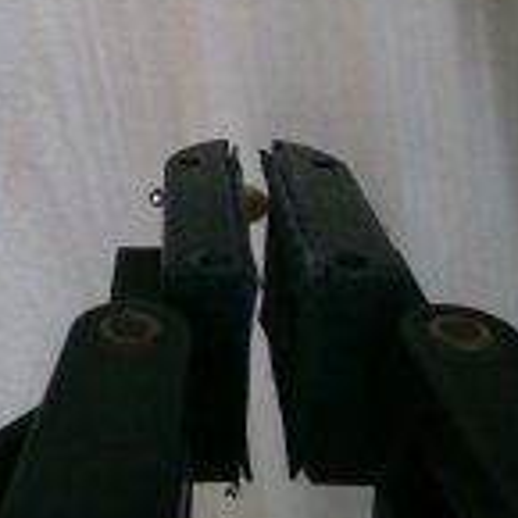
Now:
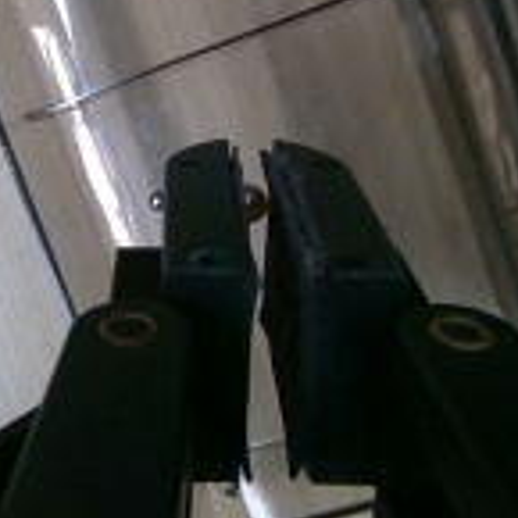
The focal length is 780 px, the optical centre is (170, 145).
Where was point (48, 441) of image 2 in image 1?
on the gripper
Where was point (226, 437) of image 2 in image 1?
on the gripper
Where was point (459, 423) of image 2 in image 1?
on the gripper
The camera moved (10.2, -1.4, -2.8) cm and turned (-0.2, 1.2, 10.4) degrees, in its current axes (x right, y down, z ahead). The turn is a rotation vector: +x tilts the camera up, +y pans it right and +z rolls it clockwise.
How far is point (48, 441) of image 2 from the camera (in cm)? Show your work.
In image 1: it moves with the camera, so can't triangulate
Depth ≈ 5.5 cm
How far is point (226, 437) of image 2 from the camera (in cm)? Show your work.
In image 1: it moves with the camera, so can't triangulate
Depth ≈ 7.2 cm
